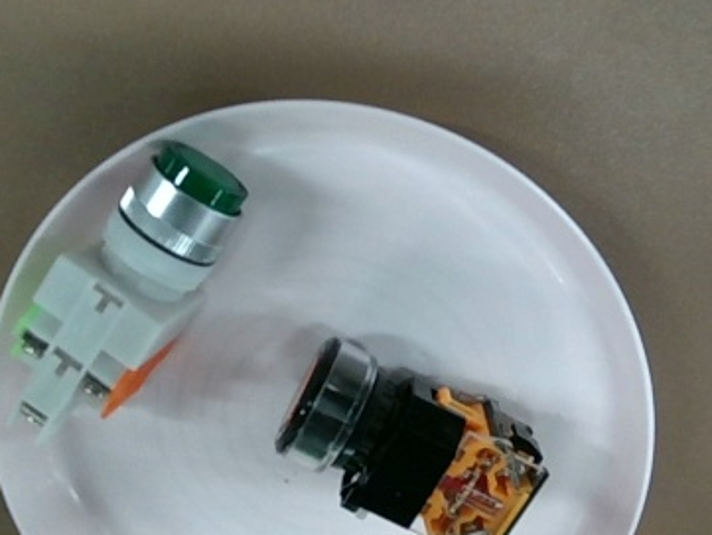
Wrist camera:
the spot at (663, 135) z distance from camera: 20 cm.
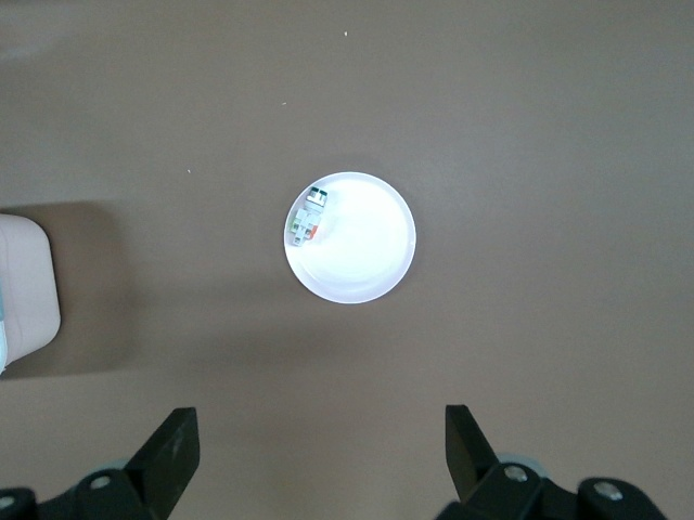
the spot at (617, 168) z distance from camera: 58 cm.
